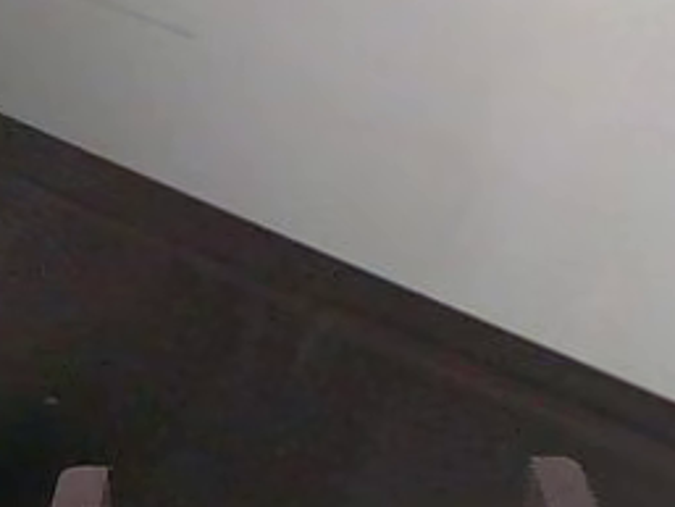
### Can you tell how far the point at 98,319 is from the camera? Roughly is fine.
37cm

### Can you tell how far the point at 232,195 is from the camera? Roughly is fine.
80cm

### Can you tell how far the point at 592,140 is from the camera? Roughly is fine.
71cm

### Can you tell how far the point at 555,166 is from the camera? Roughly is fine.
73cm

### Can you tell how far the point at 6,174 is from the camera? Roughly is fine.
42cm

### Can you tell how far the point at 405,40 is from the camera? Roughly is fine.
71cm

